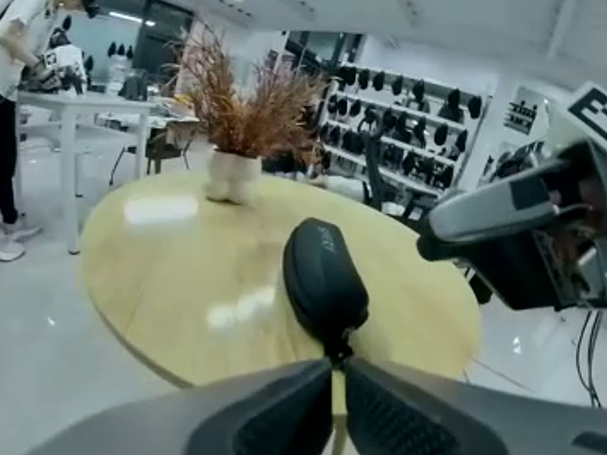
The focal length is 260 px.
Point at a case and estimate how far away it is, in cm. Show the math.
Position in the image: (324, 279)
Edges: (291, 303), (358, 273)
Apparent size = √((358 - 291)² + (303 - 273)²) = 73 px
Real size ≈ 6.0 cm
Depth = focal length × real size / apparent size = 260 × 6.0 / 73 = 21.4 cm
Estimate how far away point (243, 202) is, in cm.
41.7
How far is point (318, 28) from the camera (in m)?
3.79
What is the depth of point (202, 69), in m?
0.28
